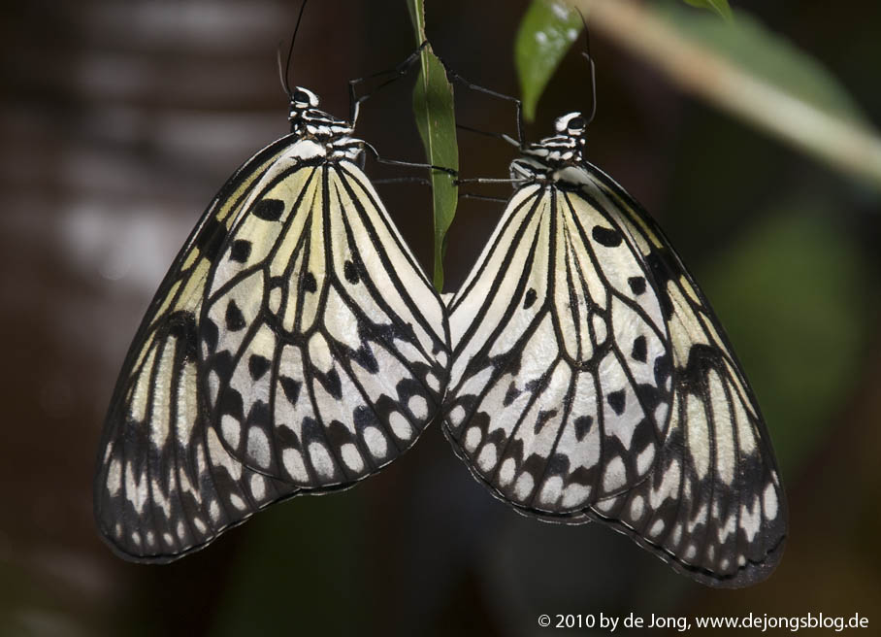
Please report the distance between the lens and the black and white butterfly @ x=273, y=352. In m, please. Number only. 0.177
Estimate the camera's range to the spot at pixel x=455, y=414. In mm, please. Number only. 183
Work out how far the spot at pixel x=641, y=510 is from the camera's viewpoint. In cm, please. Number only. 18.2
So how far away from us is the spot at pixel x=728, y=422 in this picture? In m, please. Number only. 0.178
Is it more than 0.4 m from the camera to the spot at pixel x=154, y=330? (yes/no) no
